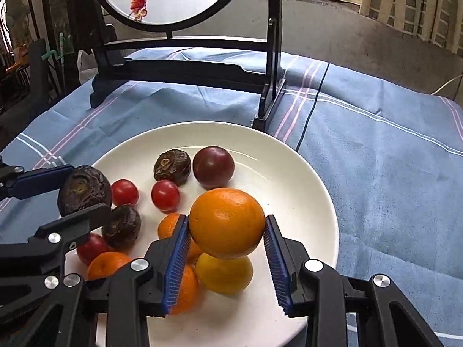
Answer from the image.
Query: Pick up or down. In the frame, which way is the blue striped cloth at x=406, y=168 from the white plate at x=229, y=332?
A: down
B: up
Result: B
Query: Relative to where the white plate at x=229, y=332 is in the frame, is the orange at x=227, y=219 up or down?
A: down
B: up
Result: B
Query: Toward the white plate at x=229, y=332: does the blue striped cloth at x=406, y=168 go closer to the camera or farther from the camera?
A: closer
B: farther
Result: A
Query: Image-space vertical direction needed to move the tomato at x=164, y=194 onto the white plate at x=229, y=332: up or down?
A: down
B: up
Result: A
Query: For the blue striped cloth at x=406, y=168, the stationary target, which direction must the white plate at x=229, y=332 be moved horizontally in the image?
A: left
B: right
Result: B
Query: Which way, left or right, should the tomato at x=164, y=194 be dragged across the image to reach the blue striped cloth at x=406, y=168?
A: left
B: right
Result: B
Query: The white plate at x=229, y=332 stays put; to reach it, must the tomato at x=164, y=194 move farther from the camera or closer to it?
A: farther
B: closer
Result: B
